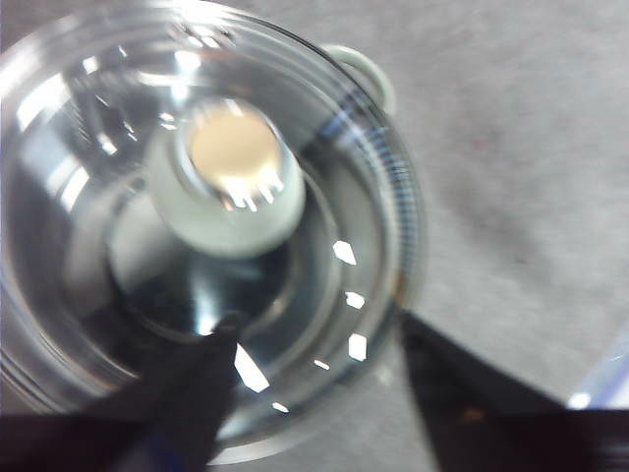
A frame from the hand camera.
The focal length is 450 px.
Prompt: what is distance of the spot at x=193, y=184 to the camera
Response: 177 mm, roughly.

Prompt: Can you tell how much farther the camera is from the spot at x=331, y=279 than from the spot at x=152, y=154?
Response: Just about 138 mm.

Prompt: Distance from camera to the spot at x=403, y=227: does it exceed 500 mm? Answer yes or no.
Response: no

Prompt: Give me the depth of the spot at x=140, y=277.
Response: 316 mm.

